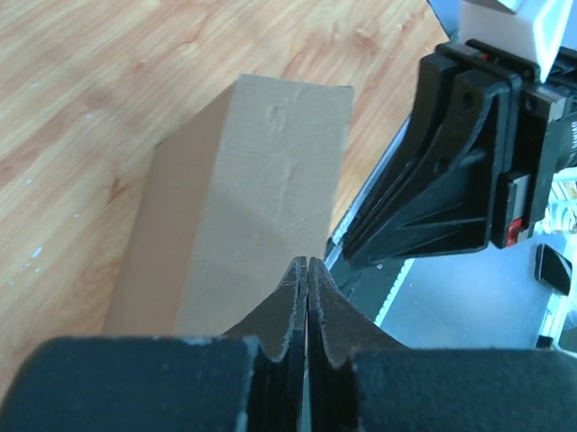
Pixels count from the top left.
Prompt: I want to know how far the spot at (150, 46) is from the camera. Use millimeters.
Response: 356 mm.

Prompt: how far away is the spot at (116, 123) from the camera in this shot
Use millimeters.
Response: 339 mm.

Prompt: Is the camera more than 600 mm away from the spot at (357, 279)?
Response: No.

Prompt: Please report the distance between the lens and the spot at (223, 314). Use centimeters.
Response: 17.6 cm.

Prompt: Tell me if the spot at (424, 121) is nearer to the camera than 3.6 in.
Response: No.

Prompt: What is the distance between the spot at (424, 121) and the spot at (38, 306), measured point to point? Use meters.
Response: 0.305 m.

